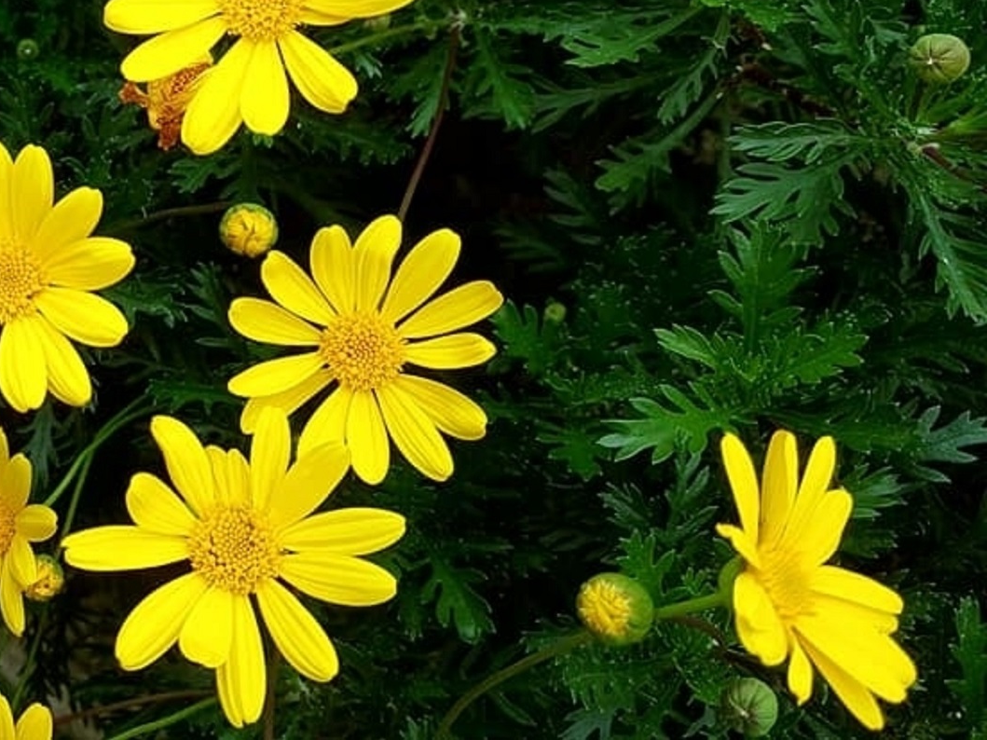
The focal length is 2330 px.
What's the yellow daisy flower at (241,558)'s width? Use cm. roughly 5.5 centimeters
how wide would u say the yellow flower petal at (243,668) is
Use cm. roughly 0.7 centimeters
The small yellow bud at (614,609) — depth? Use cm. roughly 36.2 centimeters
